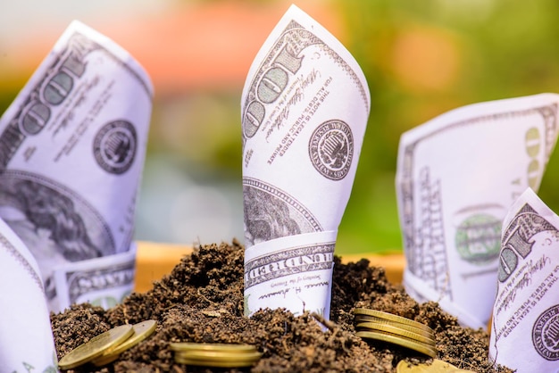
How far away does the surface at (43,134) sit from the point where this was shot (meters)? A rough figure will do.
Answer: It's about 0.39 m away.
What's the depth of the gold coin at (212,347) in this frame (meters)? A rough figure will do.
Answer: The gold coin at (212,347) sits about 0.28 m away.
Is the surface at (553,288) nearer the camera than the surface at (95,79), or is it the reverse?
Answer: The surface at (553,288) sits closer.
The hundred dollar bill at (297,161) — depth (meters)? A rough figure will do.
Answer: The camera is 0.31 m from the hundred dollar bill at (297,161).
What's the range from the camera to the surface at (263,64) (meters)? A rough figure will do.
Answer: Looks like 0.32 m.
